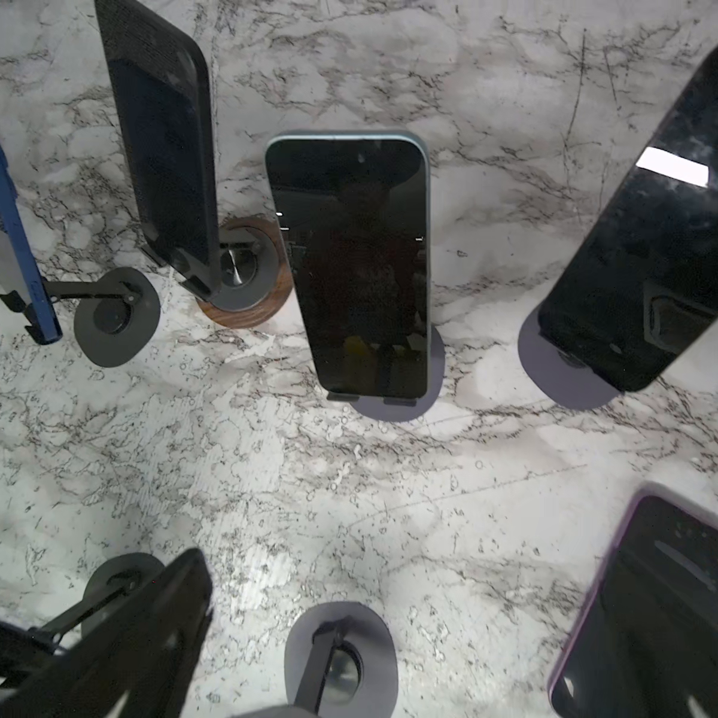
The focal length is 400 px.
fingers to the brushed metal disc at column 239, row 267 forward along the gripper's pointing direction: 26.9 cm.
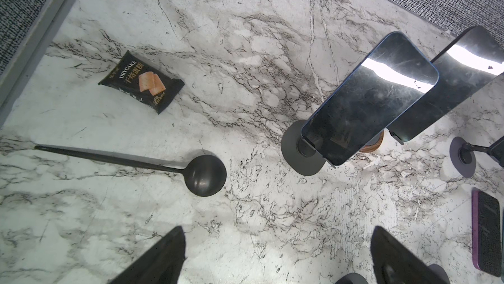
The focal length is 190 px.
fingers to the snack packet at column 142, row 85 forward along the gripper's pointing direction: 16.5 cm.
